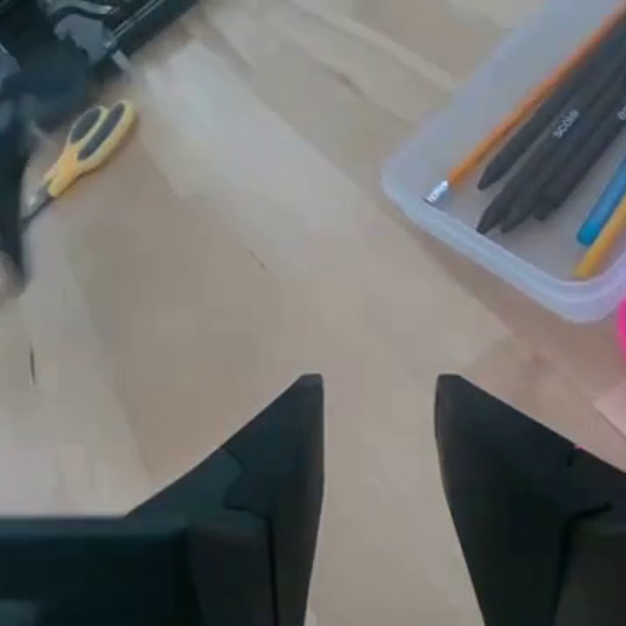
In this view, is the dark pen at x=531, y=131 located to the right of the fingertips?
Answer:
Yes.
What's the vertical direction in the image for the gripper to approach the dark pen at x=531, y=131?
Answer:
Up.
